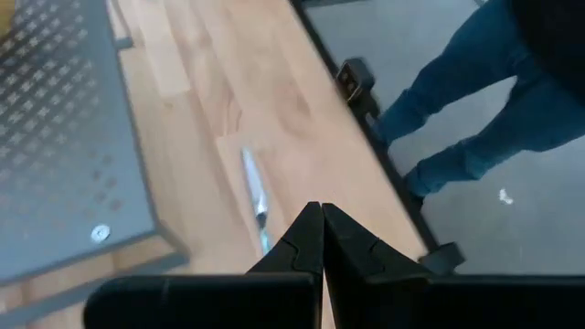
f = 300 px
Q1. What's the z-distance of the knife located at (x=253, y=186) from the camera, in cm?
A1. 36.0 centimeters

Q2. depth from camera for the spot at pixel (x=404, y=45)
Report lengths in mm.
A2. 1701 millimeters

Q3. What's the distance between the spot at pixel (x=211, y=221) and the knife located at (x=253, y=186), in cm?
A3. 6.3 centimeters

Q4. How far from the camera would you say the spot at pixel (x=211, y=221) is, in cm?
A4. 33.6 centimeters

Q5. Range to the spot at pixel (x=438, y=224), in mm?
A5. 1283 millimeters

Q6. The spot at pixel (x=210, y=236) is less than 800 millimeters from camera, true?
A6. yes

